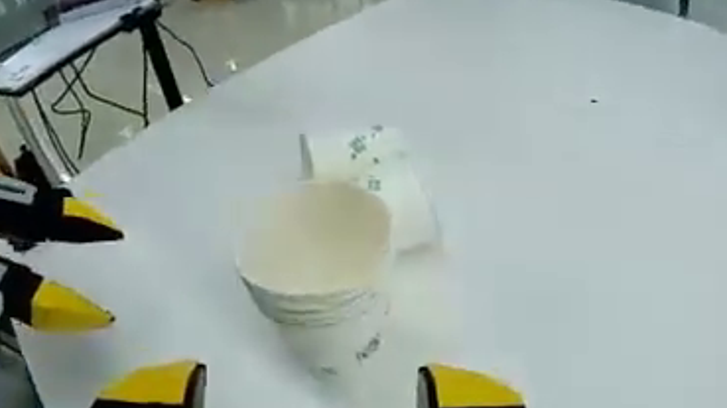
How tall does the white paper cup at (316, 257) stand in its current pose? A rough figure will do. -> I'd say 109 millimeters.
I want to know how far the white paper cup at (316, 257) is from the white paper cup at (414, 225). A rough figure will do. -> Somewhere around 110 millimeters.
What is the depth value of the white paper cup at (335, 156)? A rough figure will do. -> The camera is 322 millimeters from the white paper cup at (335, 156).
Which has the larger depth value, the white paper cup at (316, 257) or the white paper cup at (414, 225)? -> The white paper cup at (414, 225) is the more distant one.
